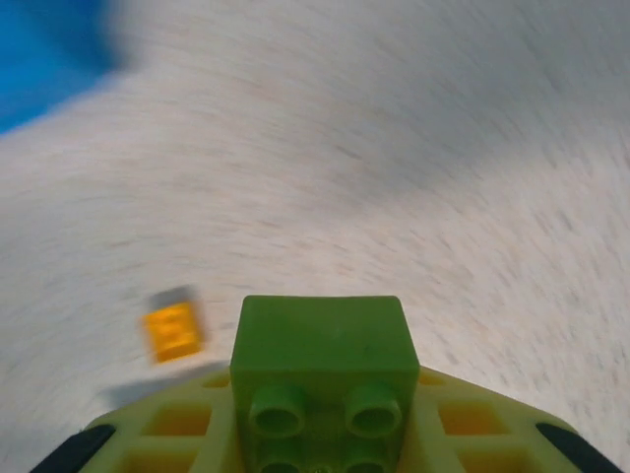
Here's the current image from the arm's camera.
If I'm looking through this camera, how far away is the spot at pixel 302,424 in cm? Roughly is fine.
Answer:
around 7 cm
How far back from the lens is the spot at pixel 272,87 in cm? Roughly is fine.
Answer:
around 22 cm
what is distance of the spot at pixel 409,46 to the camera
Answer in cm. Roughly is fine.
Answer:
around 20 cm
Find the distance between the spot at pixel 439,231 and the camera. Answer in cm. Roughly is fine.
Answer:
around 20 cm
